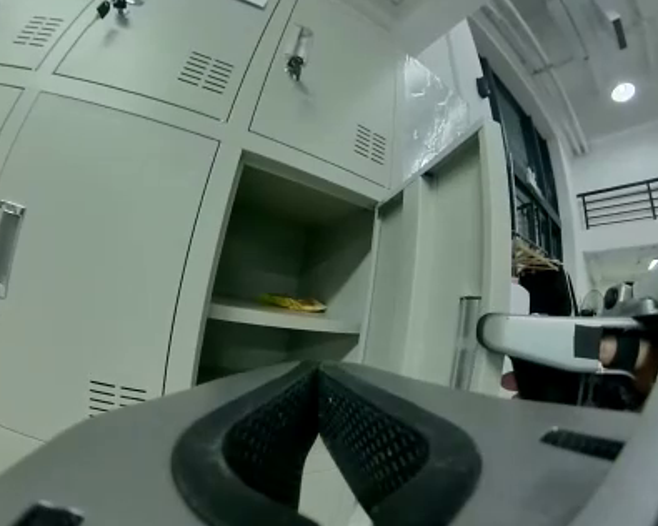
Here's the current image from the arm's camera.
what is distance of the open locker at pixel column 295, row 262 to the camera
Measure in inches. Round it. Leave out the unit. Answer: 30
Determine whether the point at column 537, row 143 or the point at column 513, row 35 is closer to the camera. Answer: point at column 513, row 35
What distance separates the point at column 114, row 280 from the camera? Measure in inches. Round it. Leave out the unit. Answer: 9
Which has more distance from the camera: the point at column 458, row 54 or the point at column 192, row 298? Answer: point at column 458, row 54
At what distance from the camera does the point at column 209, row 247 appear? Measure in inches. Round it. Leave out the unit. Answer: 11
